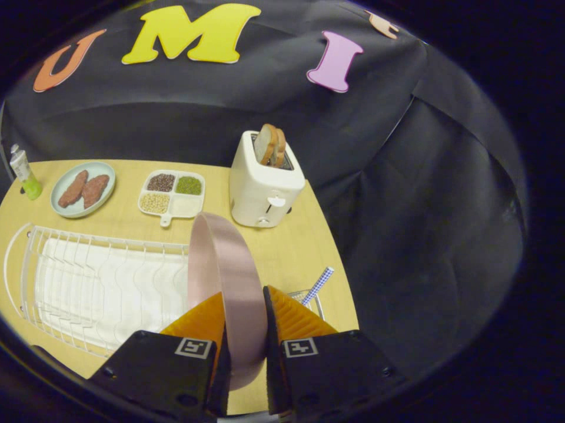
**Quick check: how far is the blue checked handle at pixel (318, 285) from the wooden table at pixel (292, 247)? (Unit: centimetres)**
22.7cm

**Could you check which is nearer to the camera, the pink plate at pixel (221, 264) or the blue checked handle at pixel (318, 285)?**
the pink plate

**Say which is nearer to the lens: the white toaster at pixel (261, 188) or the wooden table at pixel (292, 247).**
the white toaster

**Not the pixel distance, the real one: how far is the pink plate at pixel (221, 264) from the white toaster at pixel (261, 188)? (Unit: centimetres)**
28.4cm

